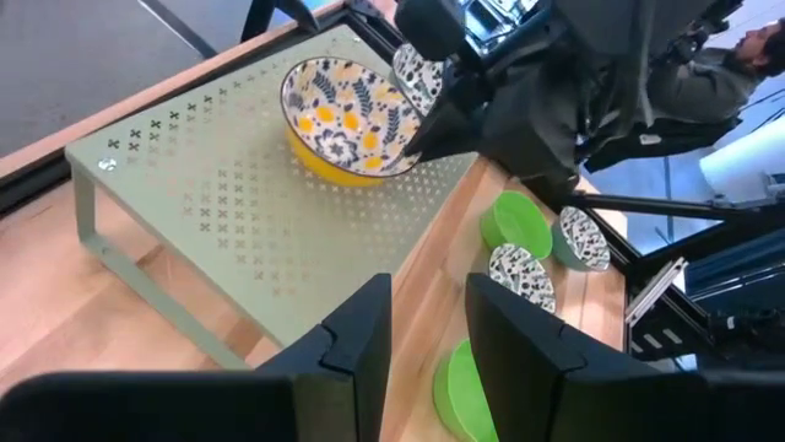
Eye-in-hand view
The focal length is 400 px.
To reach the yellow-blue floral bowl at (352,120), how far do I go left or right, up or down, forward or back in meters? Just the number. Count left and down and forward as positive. (0.052, -0.019, 0.298)
